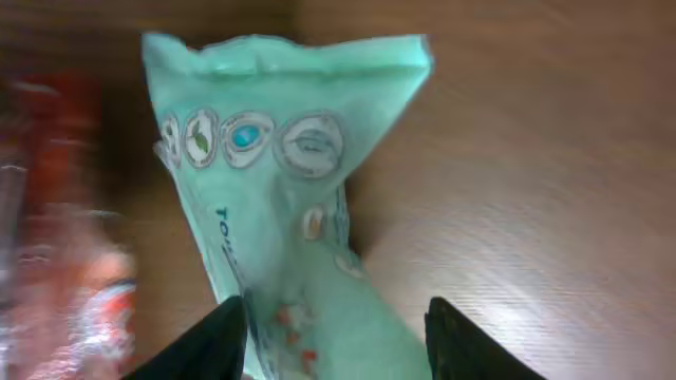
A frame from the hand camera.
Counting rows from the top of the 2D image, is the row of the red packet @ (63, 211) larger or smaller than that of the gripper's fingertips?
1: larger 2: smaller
2
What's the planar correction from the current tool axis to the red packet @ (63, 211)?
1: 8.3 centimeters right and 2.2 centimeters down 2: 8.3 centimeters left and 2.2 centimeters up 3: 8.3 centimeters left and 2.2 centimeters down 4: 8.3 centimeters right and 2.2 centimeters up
2
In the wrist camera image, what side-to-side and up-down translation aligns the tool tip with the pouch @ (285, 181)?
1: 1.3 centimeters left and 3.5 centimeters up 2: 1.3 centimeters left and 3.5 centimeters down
1
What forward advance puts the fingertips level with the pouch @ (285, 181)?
1.3 centimeters.
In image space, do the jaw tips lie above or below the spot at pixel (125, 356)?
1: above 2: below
1
